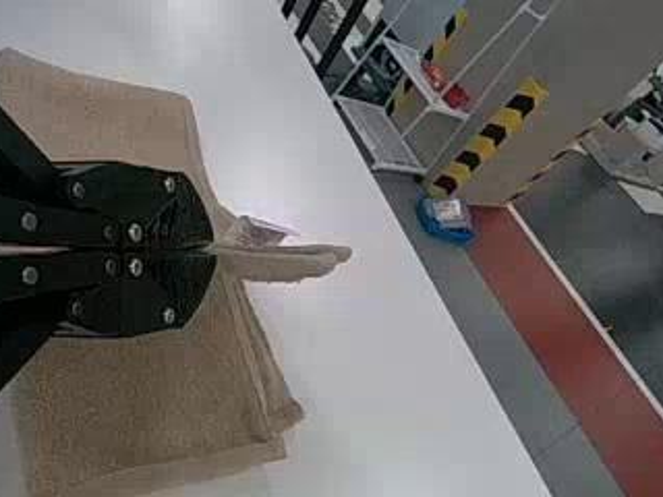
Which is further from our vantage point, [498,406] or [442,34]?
[442,34]

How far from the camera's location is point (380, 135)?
253.0cm

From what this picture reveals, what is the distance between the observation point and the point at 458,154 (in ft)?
7.807

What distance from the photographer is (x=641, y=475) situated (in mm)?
1966

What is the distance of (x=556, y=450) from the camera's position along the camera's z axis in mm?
1760

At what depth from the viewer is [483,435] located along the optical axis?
44.7 cm

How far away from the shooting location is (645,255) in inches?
171.75

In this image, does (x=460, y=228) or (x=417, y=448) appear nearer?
(x=417, y=448)

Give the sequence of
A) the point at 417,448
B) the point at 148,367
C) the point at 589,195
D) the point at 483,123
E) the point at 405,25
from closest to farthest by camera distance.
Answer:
1. the point at 148,367
2. the point at 417,448
3. the point at 483,123
4. the point at 405,25
5. the point at 589,195

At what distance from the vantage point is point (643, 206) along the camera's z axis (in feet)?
19.301

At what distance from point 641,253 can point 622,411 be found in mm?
2739

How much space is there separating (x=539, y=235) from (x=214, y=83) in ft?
9.929

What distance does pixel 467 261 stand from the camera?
232.4 centimetres

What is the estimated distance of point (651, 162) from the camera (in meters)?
7.116

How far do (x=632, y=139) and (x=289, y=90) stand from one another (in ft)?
22.875

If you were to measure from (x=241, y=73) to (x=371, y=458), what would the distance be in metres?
0.535

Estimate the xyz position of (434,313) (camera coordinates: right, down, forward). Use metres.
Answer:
(0.123, 0.078, 0.533)

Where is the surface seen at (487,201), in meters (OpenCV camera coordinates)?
(1.015, -0.303, 2.847)

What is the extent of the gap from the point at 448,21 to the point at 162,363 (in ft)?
8.548

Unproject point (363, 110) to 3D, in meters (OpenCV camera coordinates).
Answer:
(0.191, -0.810, 2.630)

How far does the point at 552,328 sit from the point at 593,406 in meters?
0.443

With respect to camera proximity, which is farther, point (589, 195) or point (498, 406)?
point (589, 195)

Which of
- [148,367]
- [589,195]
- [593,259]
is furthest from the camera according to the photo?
[589,195]
